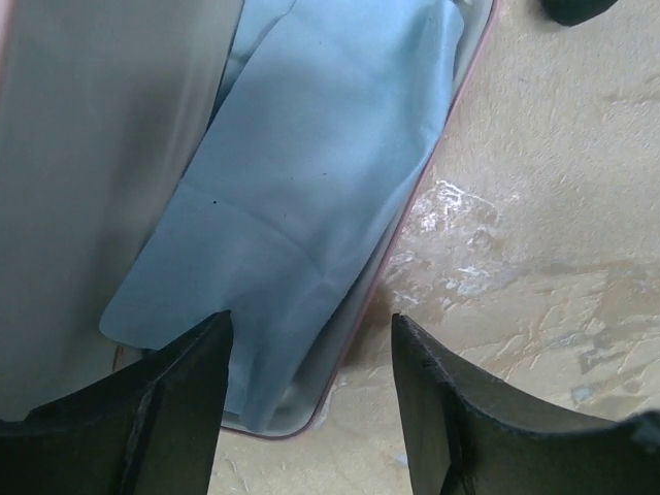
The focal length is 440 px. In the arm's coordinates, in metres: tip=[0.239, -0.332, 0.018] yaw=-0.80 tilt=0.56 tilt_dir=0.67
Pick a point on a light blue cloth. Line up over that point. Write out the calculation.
Light blue cloth: at (320, 139)
Going straight down, the gripper lands at: (311, 324)
Gap right in the picture ≈ 0.003 m
Gap up in the picture ≈ 0.059 m
Picture right, in the arm's axes = (cos(yaw), sin(yaw)) = (cos(-0.80), sin(-0.80)) = (0.697, -0.717)
Picture up, in the arm's axes = (-sin(yaw), cos(yaw)) = (0.717, 0.697)
Move = gap right · picture right + gap up · picture up = 0.003 · (0.697, -0.717) + 0.059 · (0.717, 0.697) = (0.044, 0.039) m
Goal = tip + move = (0.239, -0.332) + (0.044, 0.039) = (0.283, -0.293) m
Distance to move = √(0.044² + 0.039²) = 0.059 m
Lined up already (within 0.02 m)? 0.059 ≥ 0.02, so no
